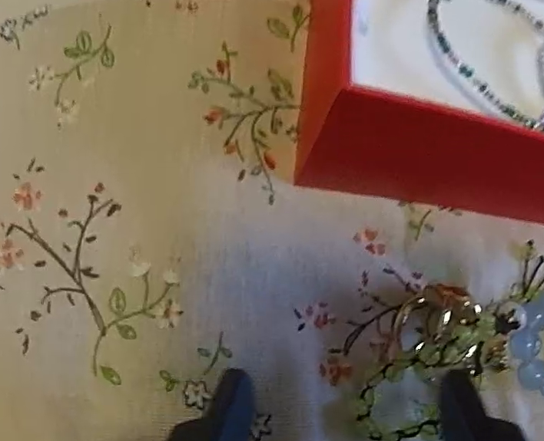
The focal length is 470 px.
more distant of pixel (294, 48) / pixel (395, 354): pixel (294, 48)
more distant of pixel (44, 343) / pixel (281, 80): pixel (281, 80)
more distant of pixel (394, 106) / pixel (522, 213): pixel (522, 213)
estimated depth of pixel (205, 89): 6.1 inches
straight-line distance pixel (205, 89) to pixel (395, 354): 4.2 inches
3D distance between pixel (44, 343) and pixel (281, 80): 4.5 inches
